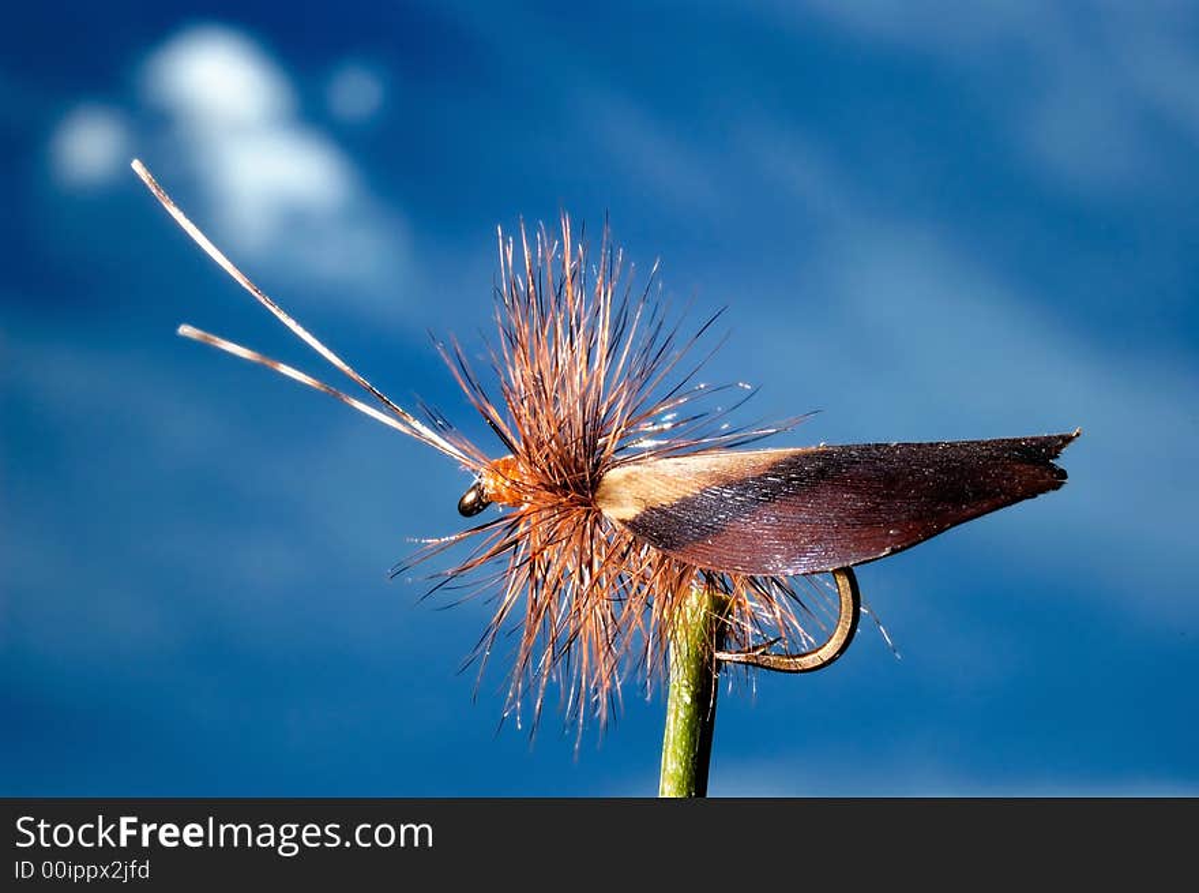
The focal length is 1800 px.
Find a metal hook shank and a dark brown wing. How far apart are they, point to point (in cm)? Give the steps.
Metal hook shank: at (819, 652), depth ≈ 5.6 cm
Dark brown wing: at (820, 501), depth ≈ 5.0 cm
Offset across the image ≈ 0.5 cm
Depth offset = 5.6 − 5.0 = 0.6 cm
Total distance = √(offset across the image² + depth offset²) = √(0.5² + 0.6²) = 0.8 cm
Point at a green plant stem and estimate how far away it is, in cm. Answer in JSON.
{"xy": [691, 697], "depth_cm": 5.8}
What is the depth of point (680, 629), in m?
0.058
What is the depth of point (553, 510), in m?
0.059
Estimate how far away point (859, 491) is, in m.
0.050
